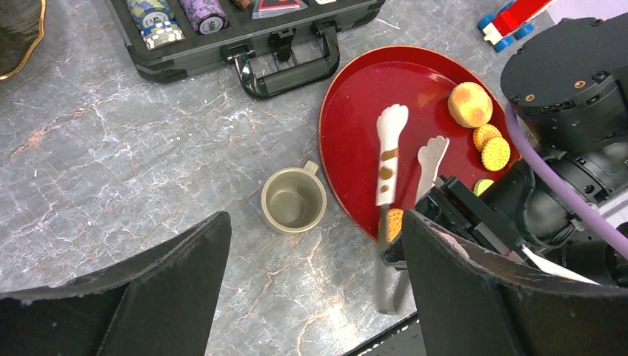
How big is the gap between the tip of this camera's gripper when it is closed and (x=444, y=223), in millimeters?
139

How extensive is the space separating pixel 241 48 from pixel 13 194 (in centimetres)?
26.7

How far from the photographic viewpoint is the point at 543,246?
21.7 centimetres

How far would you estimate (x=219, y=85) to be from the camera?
1.279ft

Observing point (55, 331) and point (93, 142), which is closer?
point (55, 331)

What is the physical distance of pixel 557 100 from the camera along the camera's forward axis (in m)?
0.163

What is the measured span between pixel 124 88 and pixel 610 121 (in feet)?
1.398

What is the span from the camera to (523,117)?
18.8 cm

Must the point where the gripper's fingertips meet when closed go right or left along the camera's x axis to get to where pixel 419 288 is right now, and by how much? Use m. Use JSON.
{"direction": "right", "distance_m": 0.040}

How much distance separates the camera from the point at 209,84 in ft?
1.269

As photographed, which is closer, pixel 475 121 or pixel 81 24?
pixel 81 24

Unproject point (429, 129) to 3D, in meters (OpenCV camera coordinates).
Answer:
(0.156, -0.070, 0.454)

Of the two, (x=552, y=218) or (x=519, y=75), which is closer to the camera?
(x=519, y=75)

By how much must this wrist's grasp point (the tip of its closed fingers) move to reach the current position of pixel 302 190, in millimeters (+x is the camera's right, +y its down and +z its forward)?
(-17, -6, 212)

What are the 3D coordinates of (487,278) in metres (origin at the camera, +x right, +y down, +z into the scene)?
(0.040, 0.023, 0.075)

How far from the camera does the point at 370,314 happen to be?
0.366 meters

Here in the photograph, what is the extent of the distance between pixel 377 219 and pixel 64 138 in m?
0.354

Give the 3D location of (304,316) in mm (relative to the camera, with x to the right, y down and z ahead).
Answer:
(-16, 148, 346)

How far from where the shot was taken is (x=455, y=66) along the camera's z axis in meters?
0.472

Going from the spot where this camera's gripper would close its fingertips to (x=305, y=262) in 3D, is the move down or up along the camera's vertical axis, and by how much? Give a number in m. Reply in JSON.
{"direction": "down", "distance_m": 0.075}

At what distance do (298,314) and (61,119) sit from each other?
324mm

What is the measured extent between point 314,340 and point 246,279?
0.320 ft

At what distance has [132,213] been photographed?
0.328 metres

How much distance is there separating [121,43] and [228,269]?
29.0cm

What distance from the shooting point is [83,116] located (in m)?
0.339

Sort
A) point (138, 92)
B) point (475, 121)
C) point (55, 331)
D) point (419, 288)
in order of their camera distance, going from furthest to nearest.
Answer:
point (475, 121), point (138, 92), point (419, 288), point (55, 331)

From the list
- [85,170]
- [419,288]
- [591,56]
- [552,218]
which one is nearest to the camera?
[419,288]
